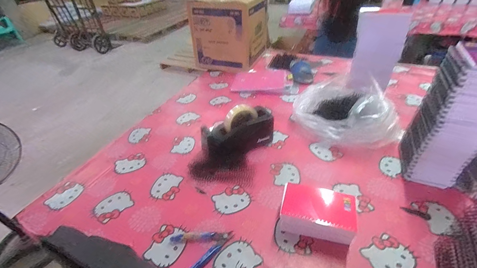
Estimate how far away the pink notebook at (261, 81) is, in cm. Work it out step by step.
Edges: (233, 81), (293, 82)
Actual size ≈ 25.5 cm
Apparent size = sqrt((293 - 233)^2 + (82 - 81)^2) = 60 px
Focal length ≈ 230 px
Distance from the camera = focal length * actual size / apparent size = 230 * 25.5 / 60 = 97.8 cm
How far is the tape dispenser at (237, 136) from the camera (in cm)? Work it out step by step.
Edges: (203, 154), (271, 113)
Actual size ≈ 22.1 cm
Apparent size = sqrt((271 - 203)^2 + (154 - 113)^2) = 79 px
Distance from the camera = focal length * actual size / apparent size = 230 * 22.1 / 79 = 64.3 cm
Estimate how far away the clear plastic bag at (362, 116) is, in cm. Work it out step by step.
Edges: (292, 109), (398, 114)
Actual size ≈ 31.6 cm
Apparent size = sqrt((398 - 292)^2 + (114 - 109)^2) = 106 px
Distance from the camera = focal length * actual size / apparent size = 230 * 31.6 / 106 = 68.6 cm
